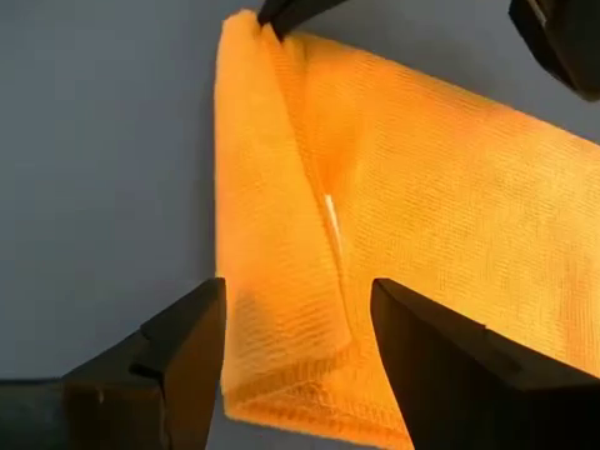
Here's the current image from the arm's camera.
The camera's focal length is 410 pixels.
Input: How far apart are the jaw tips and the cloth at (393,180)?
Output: 83 mm.
